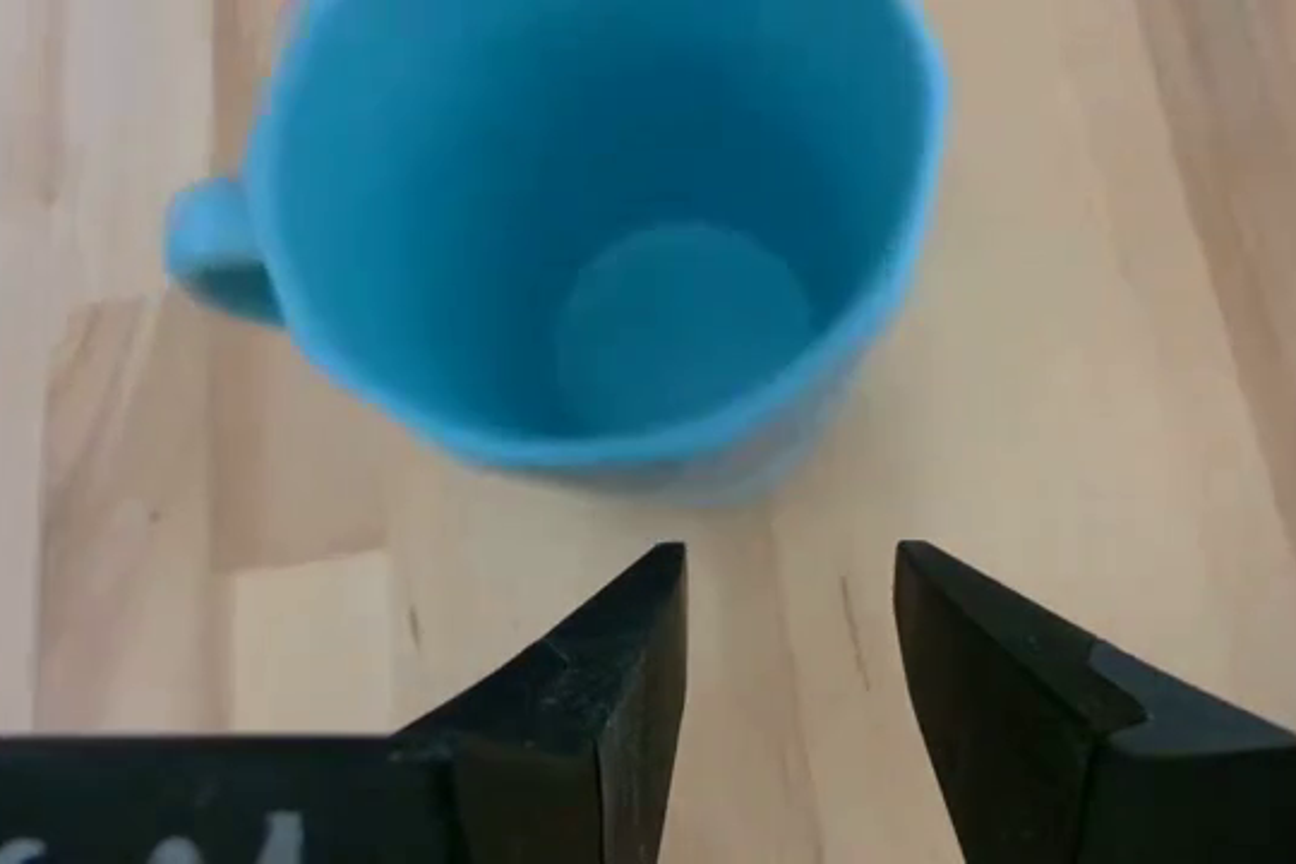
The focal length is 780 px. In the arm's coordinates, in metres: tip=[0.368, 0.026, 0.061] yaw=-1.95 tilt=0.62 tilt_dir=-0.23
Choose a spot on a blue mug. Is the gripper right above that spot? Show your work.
Blue mug: pixel (565, 219)
Where the gripper would land: (804, 597)
Offset right in the image ≈ -0.050 m
Offset up in the image ≈ 0.078 m
Image right, in the arm's axes = (cos(yaw), sin(yaw)) = (cos(-1.95), sin(-1.95)) = (-0.370, -0.929)
Image up, in the arm's axes = (-sin(yaw), cos(yaw)) = (0.929, -0.370)
Move = offset right × image right + offset up × image up = -0.050 × (-0.370, -0.929) + 0.078 × (0.929, -0.370) = (0.091, 0.018) m
New position = tip + move = (0.368, 0.026) + (0.091, 0.018) = (0.459, 0.044) m
Length of the move = √(0.091² + 0.018²) = 0.093 m
Lined up (within 0.02 m)? 0.093 ≥ 0.02, so no
